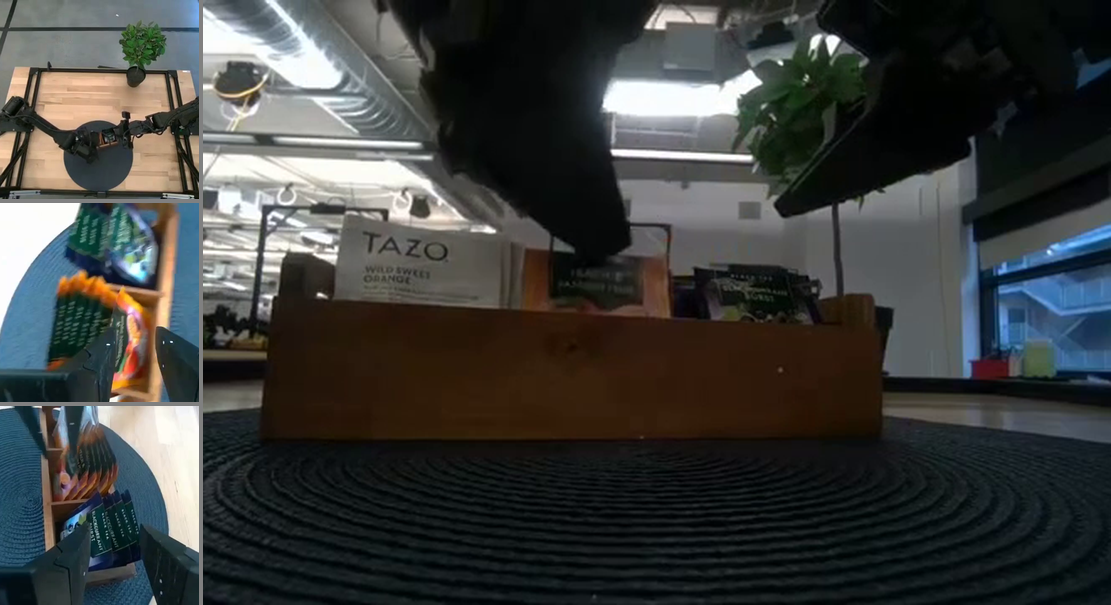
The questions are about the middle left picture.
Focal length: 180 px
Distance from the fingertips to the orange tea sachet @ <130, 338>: 21 mm.
